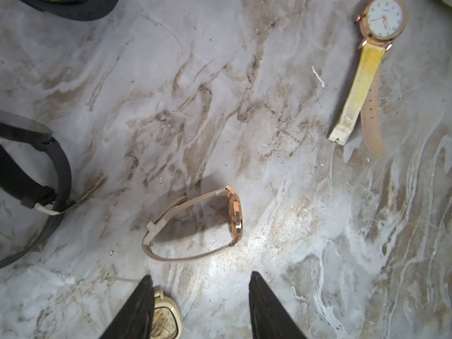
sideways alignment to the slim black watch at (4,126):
102 mm left
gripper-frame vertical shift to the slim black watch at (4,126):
65 mm up
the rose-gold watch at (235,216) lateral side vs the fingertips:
right
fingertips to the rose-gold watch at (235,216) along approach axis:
37 mm
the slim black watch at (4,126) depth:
99 mm
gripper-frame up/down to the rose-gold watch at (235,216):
10 mm up
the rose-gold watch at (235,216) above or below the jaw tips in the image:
above
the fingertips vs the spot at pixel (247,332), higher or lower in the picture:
higher
